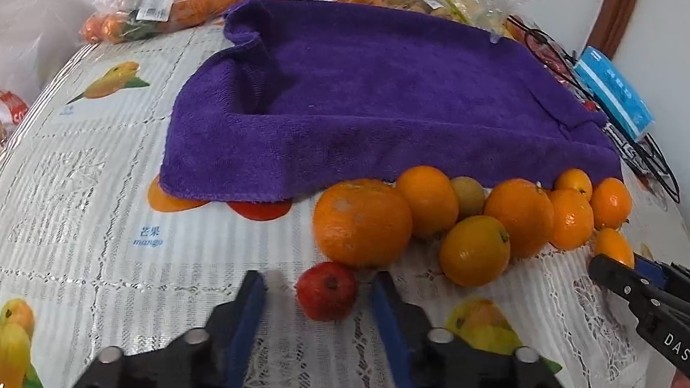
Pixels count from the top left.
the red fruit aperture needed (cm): 2.4
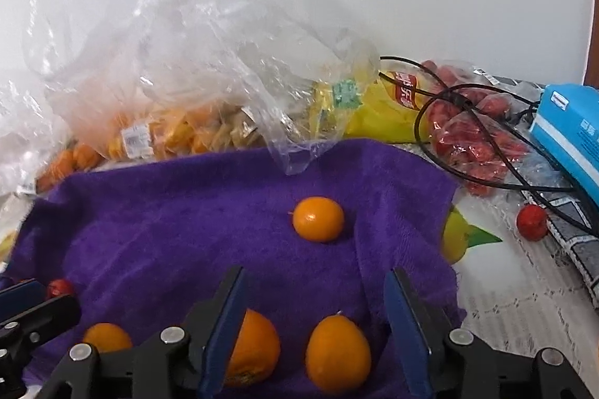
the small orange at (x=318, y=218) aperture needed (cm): 3.7
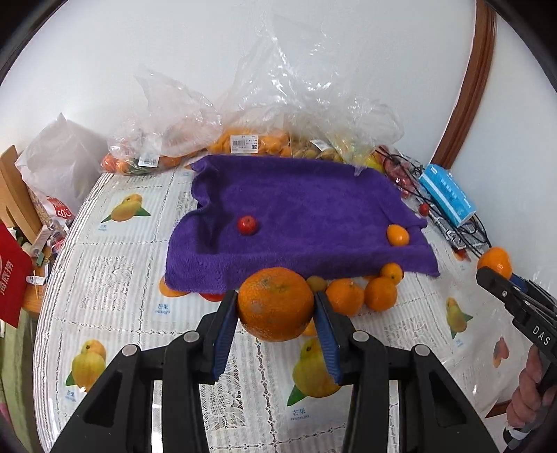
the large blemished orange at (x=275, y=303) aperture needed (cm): 4.0
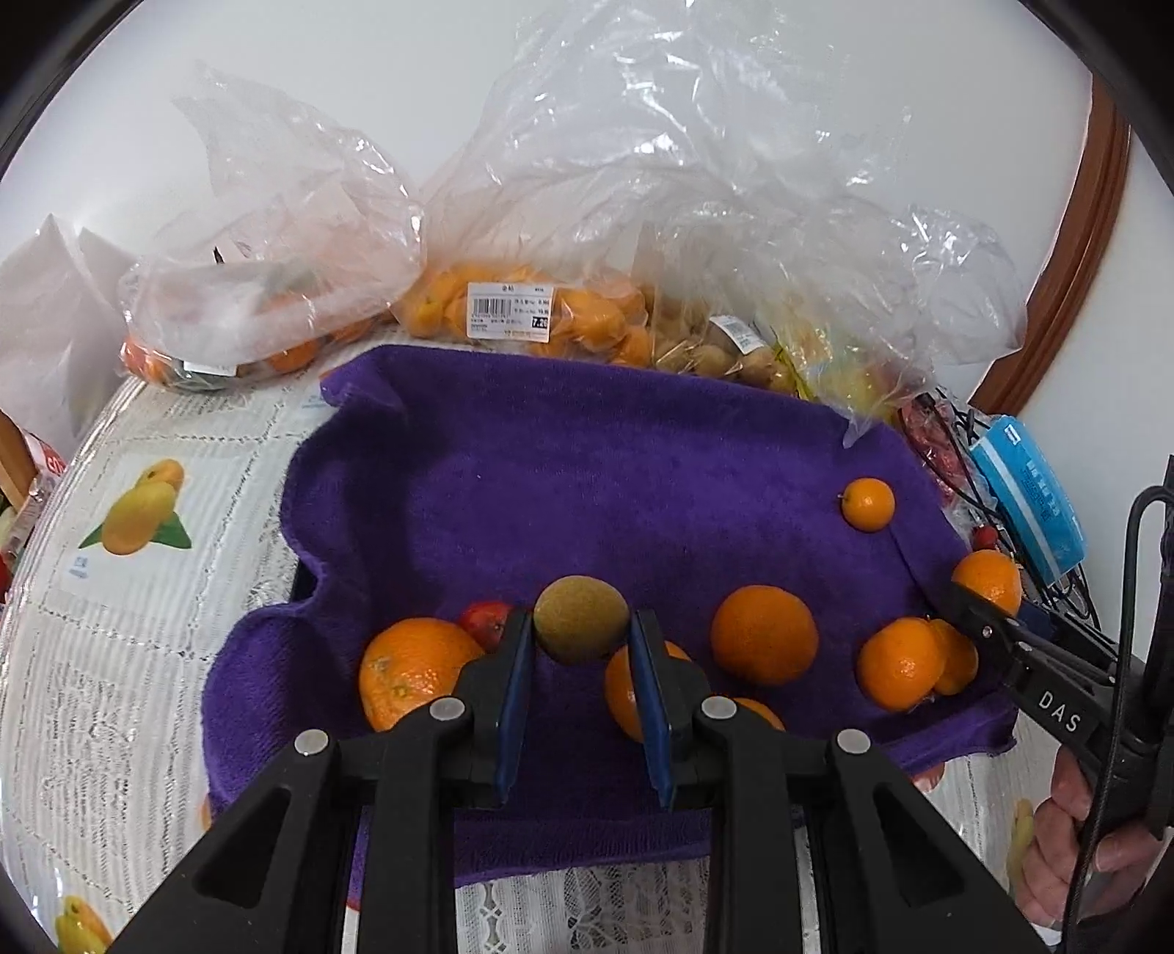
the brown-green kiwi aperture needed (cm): 2.5
